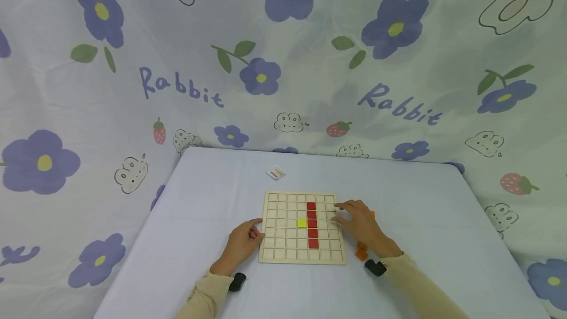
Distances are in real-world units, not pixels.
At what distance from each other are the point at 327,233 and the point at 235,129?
454mm

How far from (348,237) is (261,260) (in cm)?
23.7

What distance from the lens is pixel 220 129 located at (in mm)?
696

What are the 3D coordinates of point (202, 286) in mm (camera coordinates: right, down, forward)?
(-164, 269, 390)

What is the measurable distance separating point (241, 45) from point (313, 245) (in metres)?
0.57

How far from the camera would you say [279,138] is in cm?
71.2

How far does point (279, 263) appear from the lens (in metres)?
0.51

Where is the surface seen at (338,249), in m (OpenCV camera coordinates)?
(0.131, 0.261, 0.534)

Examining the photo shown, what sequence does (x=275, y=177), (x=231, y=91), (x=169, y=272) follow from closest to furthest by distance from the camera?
(x=169, y=272) → (x=231, y=91) → (x=275, y=177)

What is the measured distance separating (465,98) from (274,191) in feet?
1.92

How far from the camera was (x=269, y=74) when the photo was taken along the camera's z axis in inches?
20.09

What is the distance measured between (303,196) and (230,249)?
0.875 ft

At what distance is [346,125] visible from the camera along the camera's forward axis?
63.0 centimetres

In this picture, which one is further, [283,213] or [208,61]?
[283,213]

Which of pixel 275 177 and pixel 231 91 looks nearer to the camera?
pixel 231 91

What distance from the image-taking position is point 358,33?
0.42 m

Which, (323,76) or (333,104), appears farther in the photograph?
(333,104)

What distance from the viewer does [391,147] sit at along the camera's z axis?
2.313 ft

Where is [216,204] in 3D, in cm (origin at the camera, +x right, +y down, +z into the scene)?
(-21.3, 14.8, 61.0)

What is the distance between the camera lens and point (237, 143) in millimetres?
737

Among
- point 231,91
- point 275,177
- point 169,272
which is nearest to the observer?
point 169,272

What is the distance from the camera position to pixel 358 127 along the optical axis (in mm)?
637

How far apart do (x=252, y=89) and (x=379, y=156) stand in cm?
51.3
